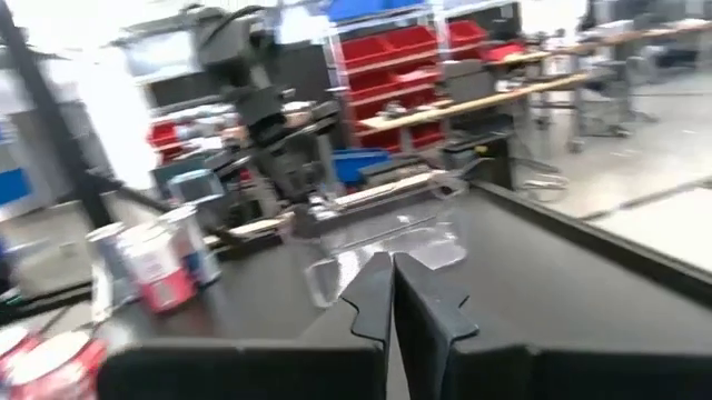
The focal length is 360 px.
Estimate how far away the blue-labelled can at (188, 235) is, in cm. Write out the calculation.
Actual size ≈ 13.8 cm
Endpoints: (175, 209), (211, 281)
Size in pixels = √((211 - 175)² + (281 - 209)²) = 80 px
Distance from the camera = focal length × actual size / size in pixels = 360 × 13.8 / 80 = 62.1 cm
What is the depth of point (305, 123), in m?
0.46
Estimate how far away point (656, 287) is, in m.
0.37
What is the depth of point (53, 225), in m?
4.13
